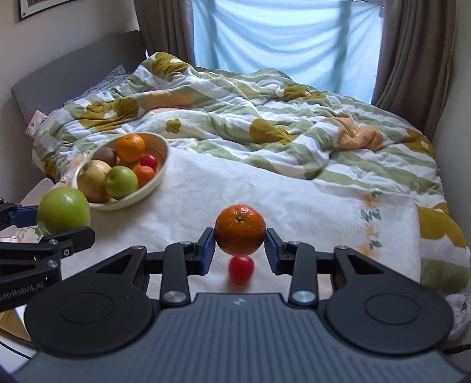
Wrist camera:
The estimated width of the orange seen at (239, 228) is 30 millimeters.
Of the orange seen at (239, 228) and the bowl seen at (157, 146), the shallower in depth is the orange.
Measured point to point, the orange seen at (239, 228) and the bowl seen at (157, 146) are 322 millimeters apart.
